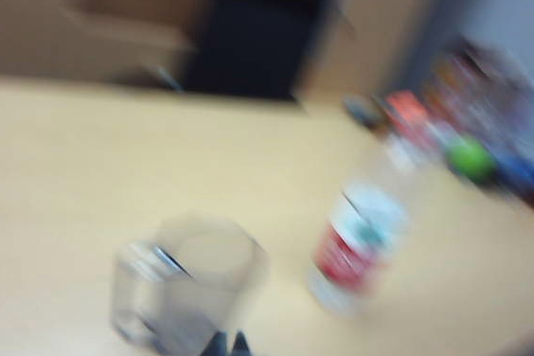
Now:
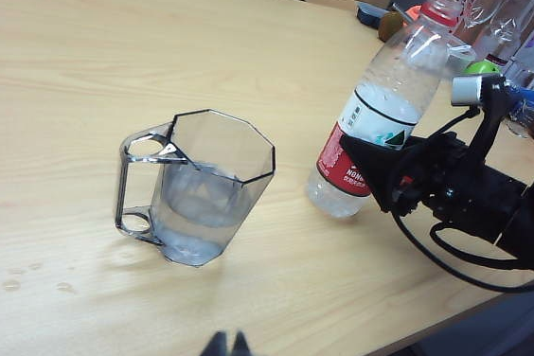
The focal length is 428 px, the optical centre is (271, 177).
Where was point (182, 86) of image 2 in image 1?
[181, 195]
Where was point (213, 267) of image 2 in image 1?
out of view
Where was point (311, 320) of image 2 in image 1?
out of view
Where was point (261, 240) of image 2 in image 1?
[261, 336]
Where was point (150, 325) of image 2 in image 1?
out of view
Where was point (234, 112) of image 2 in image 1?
[230, 213]
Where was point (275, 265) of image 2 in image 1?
out of view
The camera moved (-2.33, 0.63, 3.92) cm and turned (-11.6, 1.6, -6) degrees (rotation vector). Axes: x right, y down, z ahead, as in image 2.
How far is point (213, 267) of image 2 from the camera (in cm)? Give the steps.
Same point in image 1: out of view, so can't triangulate
Depth ≈ 35.1 cm
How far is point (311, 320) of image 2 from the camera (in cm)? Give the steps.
Same point in image 1: out of view, so can't triangulate
Depth ≈ 34.7 cm
